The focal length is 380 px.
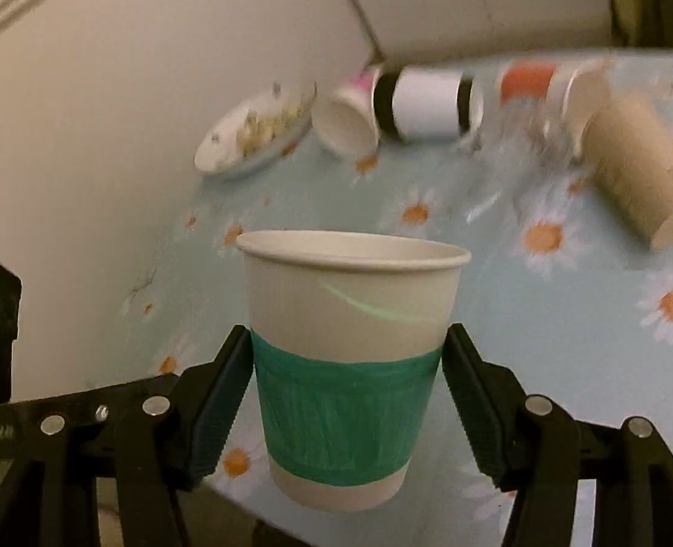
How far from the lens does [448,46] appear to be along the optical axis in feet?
4.240

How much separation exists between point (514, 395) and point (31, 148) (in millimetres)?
765

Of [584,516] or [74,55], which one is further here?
[74,55]

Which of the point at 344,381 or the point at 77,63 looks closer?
the point at 344,381

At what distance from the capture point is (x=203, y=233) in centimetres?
43.7

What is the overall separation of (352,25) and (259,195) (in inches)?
50.31

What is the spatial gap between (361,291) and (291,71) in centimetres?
115.9

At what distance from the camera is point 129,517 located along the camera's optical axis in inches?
1.82

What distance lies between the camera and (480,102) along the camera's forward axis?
0.930ft

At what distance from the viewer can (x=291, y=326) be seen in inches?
3.74

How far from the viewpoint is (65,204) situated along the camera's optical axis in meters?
0.564

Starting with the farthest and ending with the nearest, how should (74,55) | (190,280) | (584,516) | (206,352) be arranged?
(74,55) → (190,280) → (206,352) → (584,516)

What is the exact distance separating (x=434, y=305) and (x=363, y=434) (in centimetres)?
4.3

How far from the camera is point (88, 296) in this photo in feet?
2.042

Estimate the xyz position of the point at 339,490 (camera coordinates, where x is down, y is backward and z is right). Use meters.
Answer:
(0.073, -0.111, 0.001)

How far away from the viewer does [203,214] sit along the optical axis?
466 millimetres

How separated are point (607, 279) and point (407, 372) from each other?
17.5 cm

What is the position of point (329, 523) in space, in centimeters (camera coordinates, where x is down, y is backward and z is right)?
(14.9, -18.7, -0.5)

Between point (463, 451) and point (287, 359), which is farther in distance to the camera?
point (463, 451)

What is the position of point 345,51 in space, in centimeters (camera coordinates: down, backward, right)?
(-86.0, -127.8, 3.4)

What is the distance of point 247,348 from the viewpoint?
0.112m

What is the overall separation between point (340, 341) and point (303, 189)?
31.9 centimetres

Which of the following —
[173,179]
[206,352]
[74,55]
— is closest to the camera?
[206,352]
